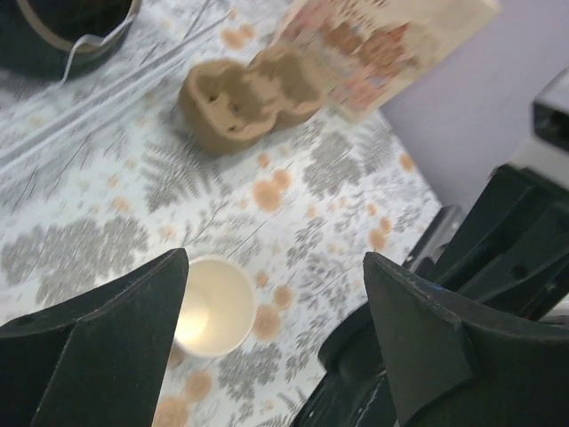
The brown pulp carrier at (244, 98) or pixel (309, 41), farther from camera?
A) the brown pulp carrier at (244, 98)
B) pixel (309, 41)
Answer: B
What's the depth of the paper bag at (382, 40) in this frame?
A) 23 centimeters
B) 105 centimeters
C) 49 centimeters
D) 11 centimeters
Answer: C
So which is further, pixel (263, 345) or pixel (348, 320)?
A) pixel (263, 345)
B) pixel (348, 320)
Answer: A
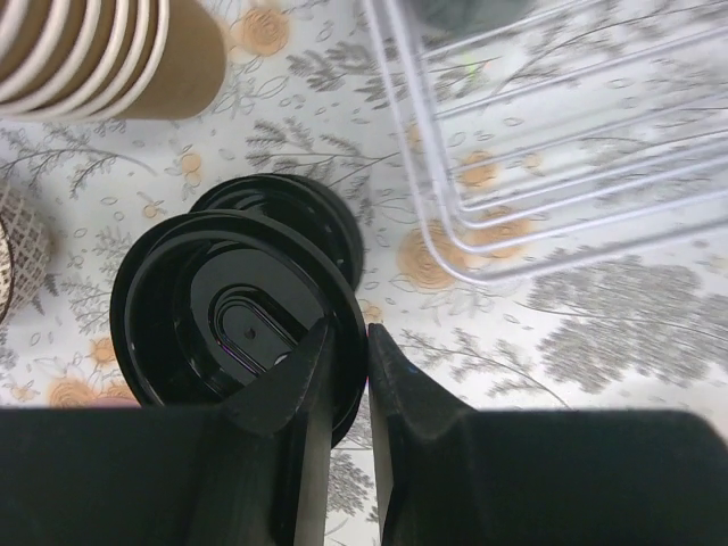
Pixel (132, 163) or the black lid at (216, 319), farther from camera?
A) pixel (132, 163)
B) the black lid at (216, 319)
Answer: A
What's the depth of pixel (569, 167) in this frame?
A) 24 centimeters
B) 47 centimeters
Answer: A
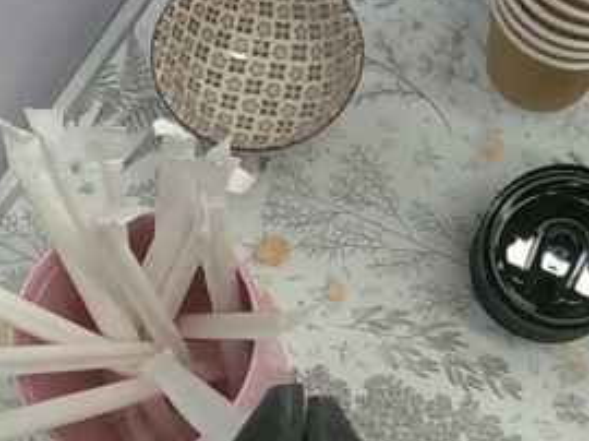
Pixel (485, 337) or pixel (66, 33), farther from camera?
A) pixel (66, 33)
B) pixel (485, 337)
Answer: A
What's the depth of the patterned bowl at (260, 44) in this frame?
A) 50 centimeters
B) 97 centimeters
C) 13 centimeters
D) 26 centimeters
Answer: A
